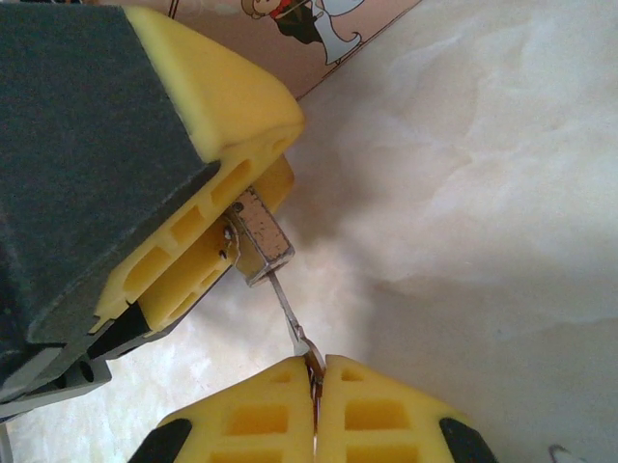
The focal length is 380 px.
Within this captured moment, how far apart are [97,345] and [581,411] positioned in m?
0.108

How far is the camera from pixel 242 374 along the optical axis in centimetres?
13.8

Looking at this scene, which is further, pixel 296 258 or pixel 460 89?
pixel 296 258

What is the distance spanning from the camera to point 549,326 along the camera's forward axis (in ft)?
0.244

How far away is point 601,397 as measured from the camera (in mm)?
67

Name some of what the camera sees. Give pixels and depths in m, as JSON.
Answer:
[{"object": "key", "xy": [288, 313], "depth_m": 0.105}, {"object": "padlock", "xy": [259, 234], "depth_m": 0.087}]

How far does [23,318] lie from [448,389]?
0.082m

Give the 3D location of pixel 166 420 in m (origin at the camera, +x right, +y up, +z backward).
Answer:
(-0.024, -0.031, -0.064)

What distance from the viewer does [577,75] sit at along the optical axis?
78 millimetres

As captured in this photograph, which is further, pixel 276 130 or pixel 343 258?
pixel 343 258

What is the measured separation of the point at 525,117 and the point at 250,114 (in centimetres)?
6.1

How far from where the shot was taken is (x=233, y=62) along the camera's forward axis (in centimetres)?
8.0

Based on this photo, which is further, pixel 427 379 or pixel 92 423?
pixel 92 423

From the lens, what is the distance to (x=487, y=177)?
8.8cm

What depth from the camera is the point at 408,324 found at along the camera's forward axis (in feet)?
0.314

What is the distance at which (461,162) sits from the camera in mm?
93

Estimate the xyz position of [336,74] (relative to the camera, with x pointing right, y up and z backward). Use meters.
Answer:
(0.009, 0.055, -0.130)

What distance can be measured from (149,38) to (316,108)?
0.244ft
